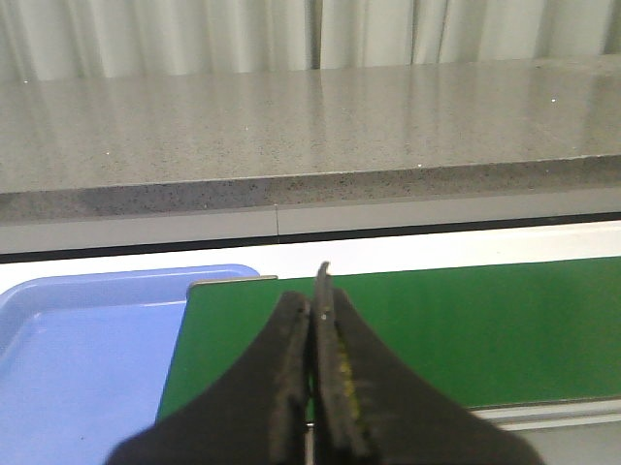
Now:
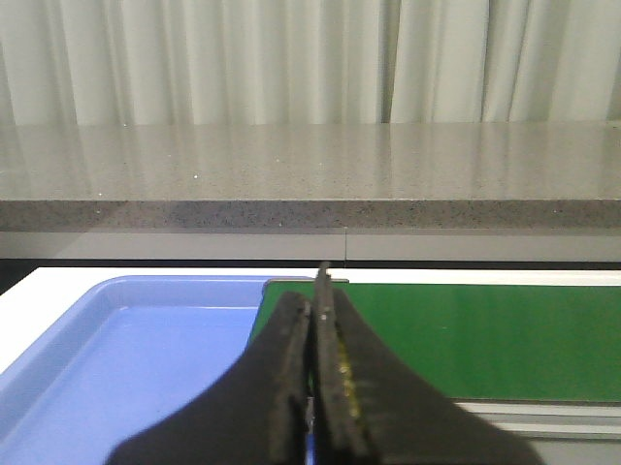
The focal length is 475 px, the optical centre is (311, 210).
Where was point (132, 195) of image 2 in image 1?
[34, 183]
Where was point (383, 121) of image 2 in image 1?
[313, 67]
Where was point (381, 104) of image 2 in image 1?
[310, 48]
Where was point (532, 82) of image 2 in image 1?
[461, 21]
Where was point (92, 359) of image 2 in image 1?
[6, 383]
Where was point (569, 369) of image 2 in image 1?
[490, 369]
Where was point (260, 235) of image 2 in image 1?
[185, 218]
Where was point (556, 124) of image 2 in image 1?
[485, 65]
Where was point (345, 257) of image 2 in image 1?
[277, 232]
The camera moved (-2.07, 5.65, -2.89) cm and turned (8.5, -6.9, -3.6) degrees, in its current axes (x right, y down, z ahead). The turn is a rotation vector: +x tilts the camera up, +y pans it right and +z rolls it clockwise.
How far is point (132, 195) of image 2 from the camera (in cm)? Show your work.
Same point in image 1: (34, 183)
Lens distortion: small
With the camera's turn undone = (34, 183) rotated by (-8.5, 6.9, 3.6) degrees = (106, 239)
Shift in y = 239 - 195 = 44 px
Pixels from centre = 239 - 210 = 29 px
Depth = (focal length * move down - pixels from centre * move ahead) / shift = (475 * 5.65 - 29 * (-2.89)) / 44 = (2683.75 - (-83.81)) / 44 = 2767.56 / 44 = 62.9 cm
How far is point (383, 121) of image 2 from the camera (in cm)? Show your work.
Same point in image 1: (313, 67)
Lens distortion: small
With the camera's turn undone = (313, 67) rotated by (-8.5, 6.9, 3.6) degrees = (376, 142)
Shift in y = 142 - 121 = 21 px
Pixels from centre = 142 - 210 = -68 px
Depth = (focal length * move down - pixels from centre * move ahead) / shift = (475 * 5.65 - (-68) * (-2.89)) / 21 = (2683.75 - 196.52) / 21 = 2487.23 / 21 = 118.4 cm
